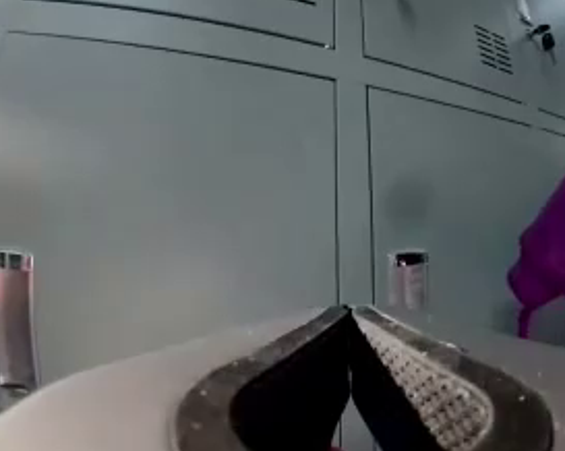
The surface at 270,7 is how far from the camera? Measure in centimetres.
approximately 22.2cm

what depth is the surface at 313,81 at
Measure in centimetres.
approximately 23.2cm

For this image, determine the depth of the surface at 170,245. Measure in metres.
approximately 0.205m

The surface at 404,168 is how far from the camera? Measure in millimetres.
approximately 253mm

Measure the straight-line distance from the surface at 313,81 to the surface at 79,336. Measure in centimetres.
approximately 24.5cm

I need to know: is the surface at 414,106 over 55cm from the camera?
no

